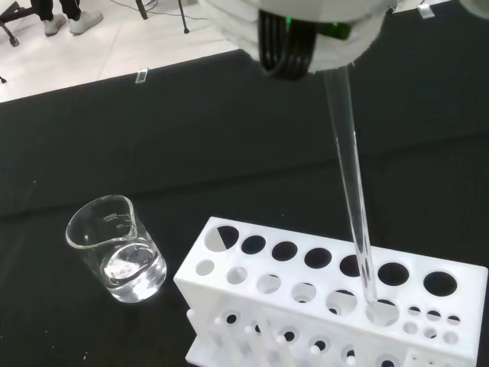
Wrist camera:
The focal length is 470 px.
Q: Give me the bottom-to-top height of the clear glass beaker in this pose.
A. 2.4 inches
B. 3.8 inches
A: B
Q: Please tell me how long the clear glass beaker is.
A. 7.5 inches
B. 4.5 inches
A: B
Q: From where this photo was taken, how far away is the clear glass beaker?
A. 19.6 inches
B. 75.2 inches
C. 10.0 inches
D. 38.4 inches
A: A
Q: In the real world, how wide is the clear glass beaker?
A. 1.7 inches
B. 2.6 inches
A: B
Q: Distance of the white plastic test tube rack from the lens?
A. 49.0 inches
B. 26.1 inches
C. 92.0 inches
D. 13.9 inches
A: D
